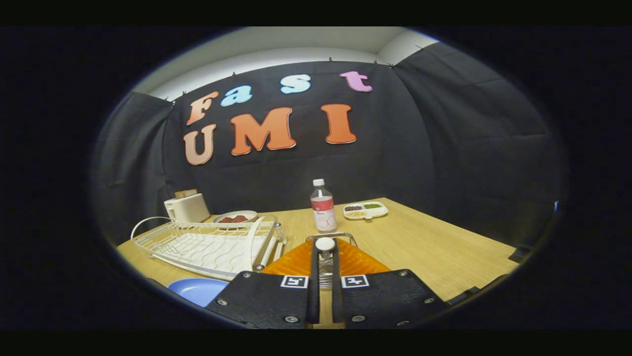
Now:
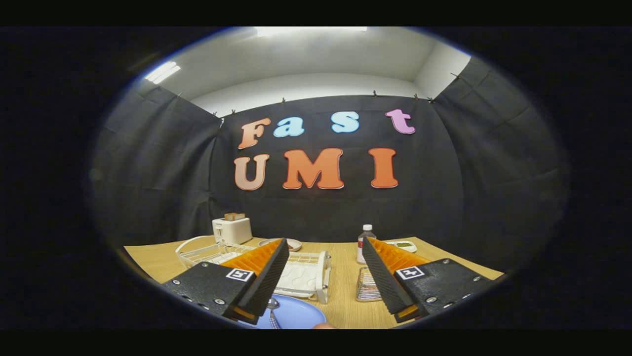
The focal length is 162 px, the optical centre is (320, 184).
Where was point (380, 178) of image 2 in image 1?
[335, 134]
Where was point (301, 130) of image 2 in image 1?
[249, 96]
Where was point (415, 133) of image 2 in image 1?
[373, 91]
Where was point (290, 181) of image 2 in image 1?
[238, 147]
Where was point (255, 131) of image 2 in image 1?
[202, 105]
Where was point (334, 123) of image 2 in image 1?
[283, 86]
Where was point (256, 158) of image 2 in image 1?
[203, 130]
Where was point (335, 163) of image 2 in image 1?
[284, 121]
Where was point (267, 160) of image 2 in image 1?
[214, 130]
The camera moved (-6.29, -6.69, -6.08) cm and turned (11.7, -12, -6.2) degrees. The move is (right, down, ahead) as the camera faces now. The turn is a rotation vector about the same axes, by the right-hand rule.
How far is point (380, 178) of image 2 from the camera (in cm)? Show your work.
Same point in image 1: (335, 134)
Lens distortion: too large to triangulate
Depth ≈ 81.3 cm
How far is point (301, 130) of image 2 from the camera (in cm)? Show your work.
Same point in image 1: (249, 96)
Lens distortion: too large to triangulate
Depth ≈ 94.3 cm
